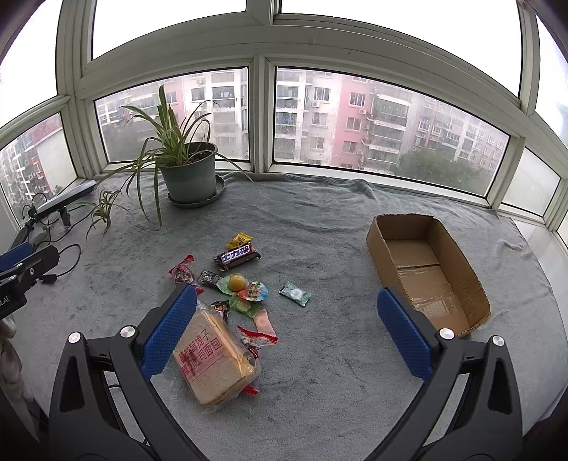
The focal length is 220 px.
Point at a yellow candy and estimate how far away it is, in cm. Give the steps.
Location: (239, 240)
Edges: (226, 243), (251, 236)
Apparent size = sqrt((251 - 226)^2 + (243 - 236)^2) = 26 px
Real size ≈ 5.1 cm
Distance from the camera = focal length * real size / apparent size = 220 * 5.1 / 26 = 43.2 cm
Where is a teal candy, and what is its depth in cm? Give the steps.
Location: (295, 293)
Edges: (282, 286), (308, 301)
Apparent size = sqrt((308 - 282)^2 + (301 - 286)^2) = 30 px
Real size ≈ 4.7 cm
Distance from the camera = focal length * real size / apparent size = 220 * 4.7 / 30 = 34.5 cm
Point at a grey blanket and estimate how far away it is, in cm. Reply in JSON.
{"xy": [320, 355], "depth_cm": 25.6}
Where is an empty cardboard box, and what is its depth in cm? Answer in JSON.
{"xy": [426, 273], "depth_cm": 35.9}
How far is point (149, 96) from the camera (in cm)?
50.5
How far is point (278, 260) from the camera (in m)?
0.383
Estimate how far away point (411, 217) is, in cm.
40.2
